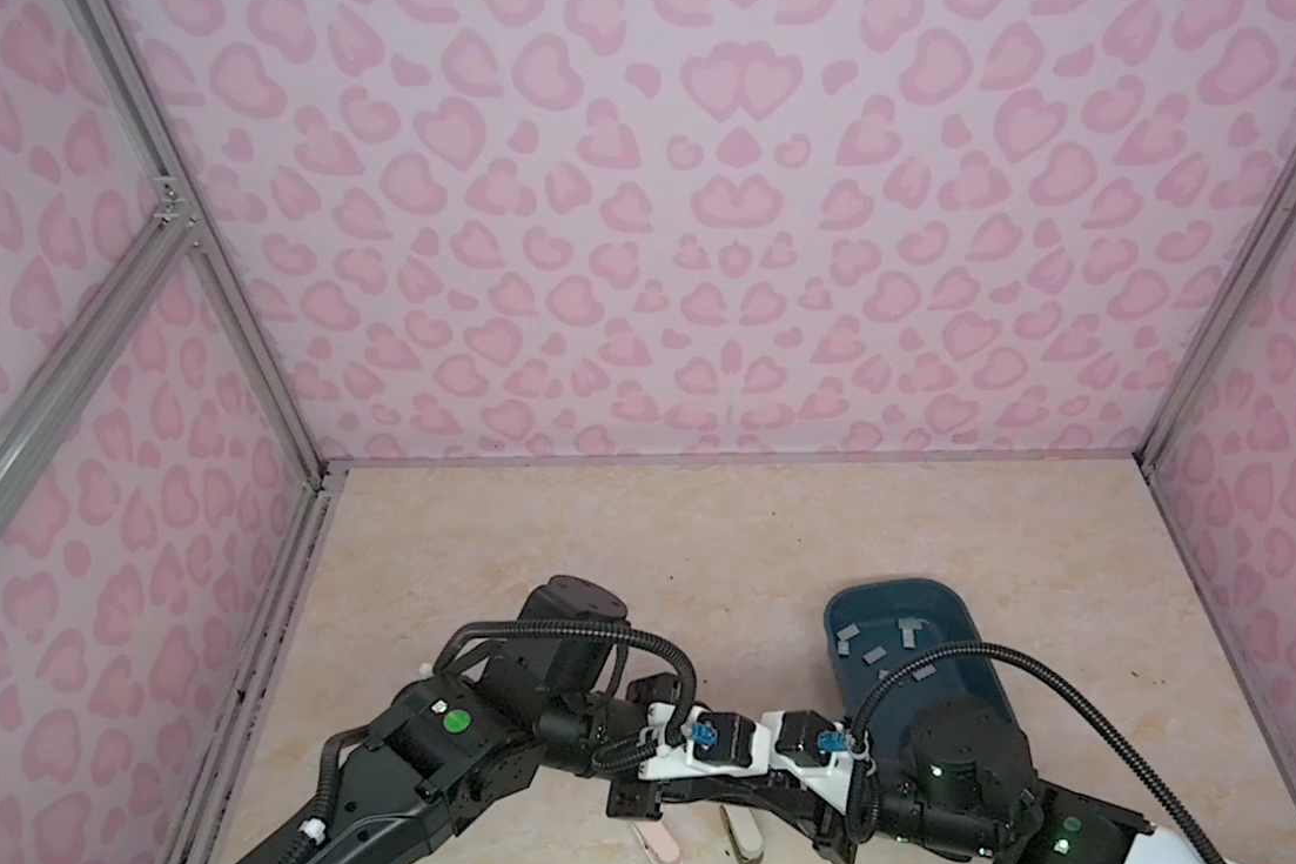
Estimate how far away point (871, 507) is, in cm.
118.6
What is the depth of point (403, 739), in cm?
50.8
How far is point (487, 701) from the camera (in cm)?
54.4
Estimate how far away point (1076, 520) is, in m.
1.177
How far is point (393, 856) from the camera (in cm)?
48.1
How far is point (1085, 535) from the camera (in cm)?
114.3
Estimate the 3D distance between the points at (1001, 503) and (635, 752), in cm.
76.9
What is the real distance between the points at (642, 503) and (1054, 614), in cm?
54.2
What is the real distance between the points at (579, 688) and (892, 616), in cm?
58.7
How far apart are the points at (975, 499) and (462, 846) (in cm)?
78.5
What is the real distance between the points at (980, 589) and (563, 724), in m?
0.684
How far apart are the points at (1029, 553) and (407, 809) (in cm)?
89.2
